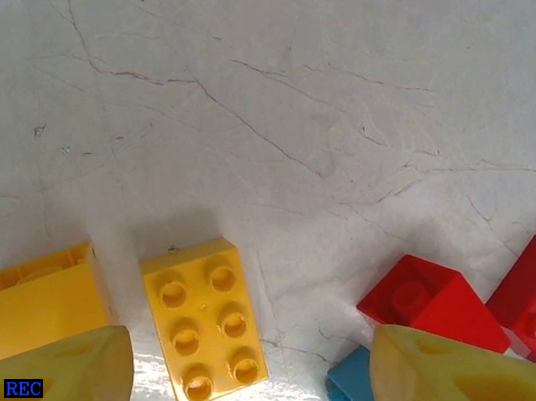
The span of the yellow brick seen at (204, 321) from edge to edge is 3.1 centimeters.
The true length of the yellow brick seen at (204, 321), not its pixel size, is 4.9 centimeters.
